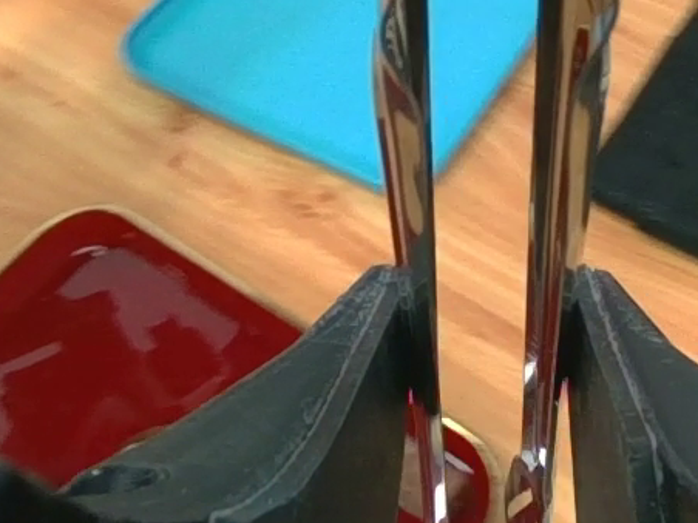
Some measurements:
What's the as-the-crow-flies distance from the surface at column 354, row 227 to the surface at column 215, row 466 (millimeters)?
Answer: Around 381 mm, point to point.
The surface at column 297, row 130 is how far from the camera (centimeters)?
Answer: 48.7 cm.
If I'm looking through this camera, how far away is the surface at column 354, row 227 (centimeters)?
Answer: 46.0 cm or so.
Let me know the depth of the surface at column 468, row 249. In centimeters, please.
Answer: It's 44.4 cm away.
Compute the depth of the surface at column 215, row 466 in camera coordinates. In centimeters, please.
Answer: It's 8.0 cm away.
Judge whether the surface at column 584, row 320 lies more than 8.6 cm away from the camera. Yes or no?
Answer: Yes.
